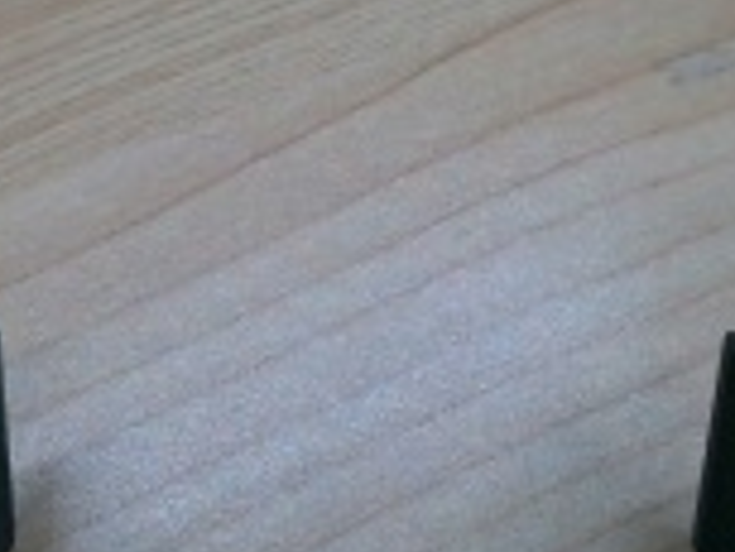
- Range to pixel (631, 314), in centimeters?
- 12.2 cm
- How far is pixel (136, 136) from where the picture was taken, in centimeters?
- 13.0 cm
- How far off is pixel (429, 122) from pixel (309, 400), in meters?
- 0.042 m
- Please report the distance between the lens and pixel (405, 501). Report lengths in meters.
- 0.107 m
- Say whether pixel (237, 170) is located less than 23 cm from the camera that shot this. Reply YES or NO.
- YES
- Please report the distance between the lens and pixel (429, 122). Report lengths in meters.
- 0.135 m
